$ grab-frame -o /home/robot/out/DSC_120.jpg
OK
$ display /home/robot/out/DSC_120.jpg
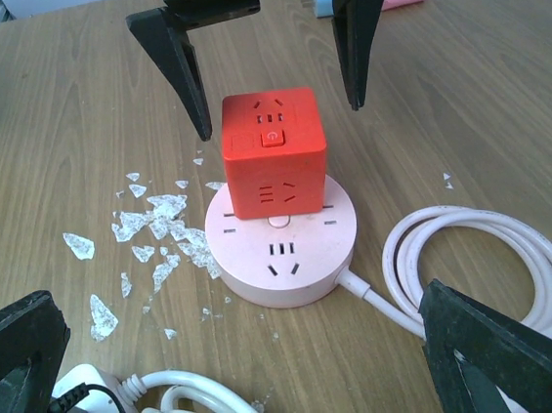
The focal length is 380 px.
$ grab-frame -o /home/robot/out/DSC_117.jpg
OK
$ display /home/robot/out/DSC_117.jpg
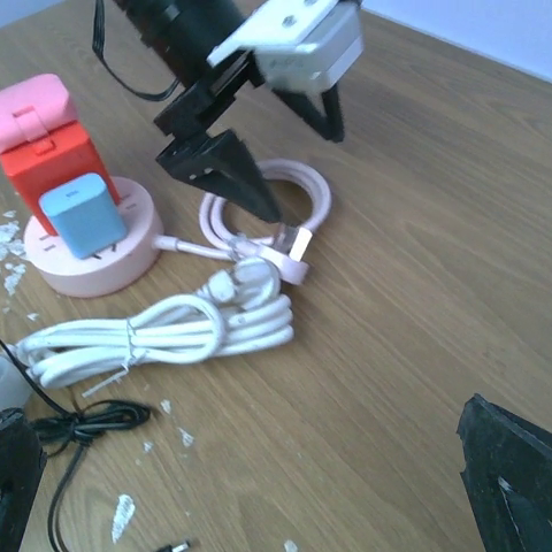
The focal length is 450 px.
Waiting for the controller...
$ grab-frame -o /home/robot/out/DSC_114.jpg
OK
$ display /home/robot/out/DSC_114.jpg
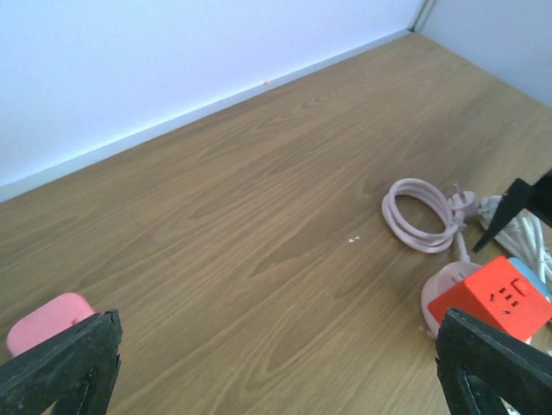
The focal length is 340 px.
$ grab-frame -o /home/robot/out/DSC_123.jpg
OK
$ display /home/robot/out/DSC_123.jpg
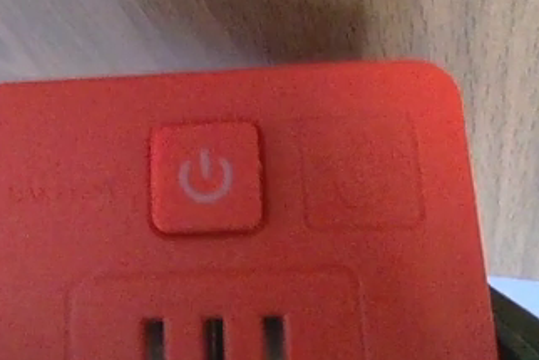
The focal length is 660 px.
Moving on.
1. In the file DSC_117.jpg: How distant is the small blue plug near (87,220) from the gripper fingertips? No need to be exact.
24 cm
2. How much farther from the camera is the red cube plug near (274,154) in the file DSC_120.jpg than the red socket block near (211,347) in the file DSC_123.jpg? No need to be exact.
14 cm
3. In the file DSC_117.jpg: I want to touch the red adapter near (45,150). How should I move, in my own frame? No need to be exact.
left 13 cm, then up 2 cm, then forward 23 cm
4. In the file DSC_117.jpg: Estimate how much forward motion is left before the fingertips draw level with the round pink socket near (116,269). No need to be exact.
22 cm
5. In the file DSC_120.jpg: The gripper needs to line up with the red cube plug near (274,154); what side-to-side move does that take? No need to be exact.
right 2 cm
